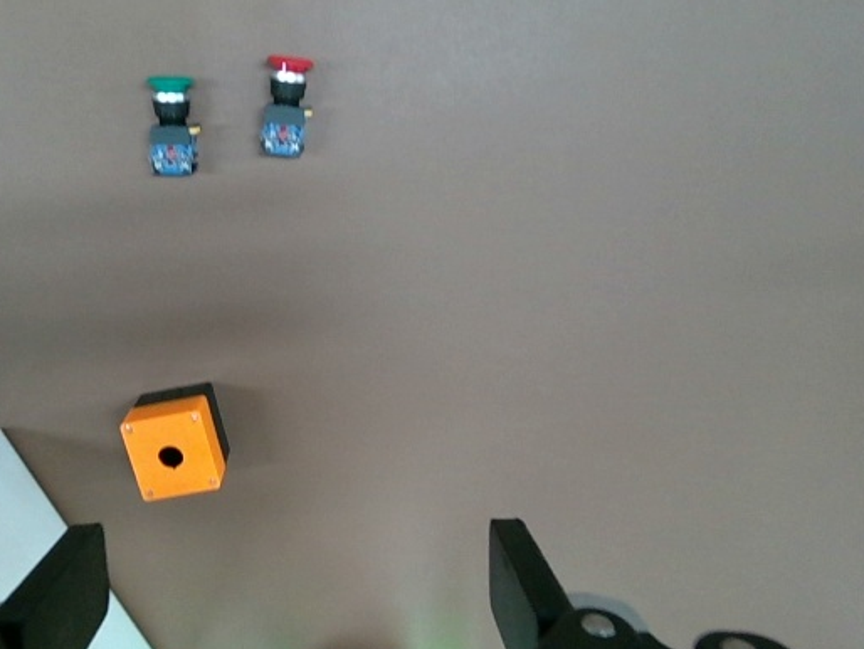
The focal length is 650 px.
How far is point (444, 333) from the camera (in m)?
0.611
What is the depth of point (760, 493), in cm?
66.7
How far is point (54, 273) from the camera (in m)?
0.588
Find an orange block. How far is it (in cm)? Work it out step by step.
Location: (172, 431)
Endpoints: (163, 390), (187, 493)
Apparent span = √((187 − 163)² + (493 − 390)²) = 106 px
Physical span ≈ 9.8 cm
Depth = focal length × physical span ÷ apparent span = 650 × 9.8 ÷ 106 = 60.1 cm
